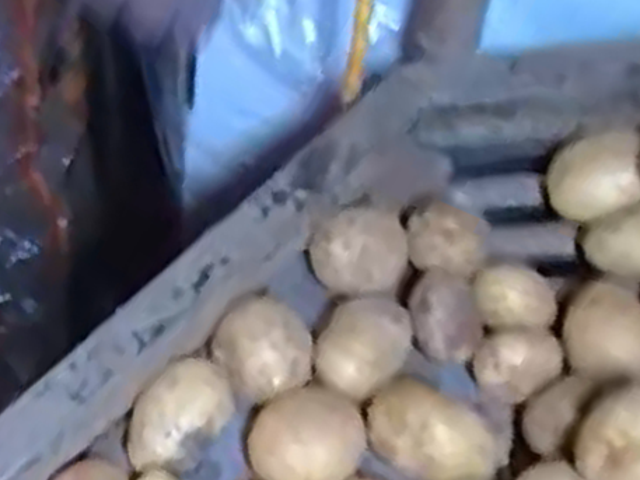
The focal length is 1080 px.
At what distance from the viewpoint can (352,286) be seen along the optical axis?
21.22 inches

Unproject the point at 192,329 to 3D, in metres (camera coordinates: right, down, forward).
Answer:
(-0.059, 0.042, 0.502)

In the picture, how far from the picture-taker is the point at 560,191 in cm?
60.3

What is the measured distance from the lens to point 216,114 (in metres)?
0.693

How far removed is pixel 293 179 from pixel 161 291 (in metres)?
0.086

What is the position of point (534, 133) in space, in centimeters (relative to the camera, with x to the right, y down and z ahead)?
(10.7, -5.4, 60.4)

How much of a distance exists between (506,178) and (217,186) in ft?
0.633

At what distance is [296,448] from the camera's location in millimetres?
493

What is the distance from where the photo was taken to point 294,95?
2.196 ft

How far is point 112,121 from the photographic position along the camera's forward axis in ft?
3.676

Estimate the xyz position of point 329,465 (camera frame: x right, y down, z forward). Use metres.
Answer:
(0.004, 0.102, 0.492)

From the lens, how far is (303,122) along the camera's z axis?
26.77 inches

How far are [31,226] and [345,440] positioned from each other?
0.554 m

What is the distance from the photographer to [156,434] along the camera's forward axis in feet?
1.585

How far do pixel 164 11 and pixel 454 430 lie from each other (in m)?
0.252

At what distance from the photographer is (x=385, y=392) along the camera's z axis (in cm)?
50.8
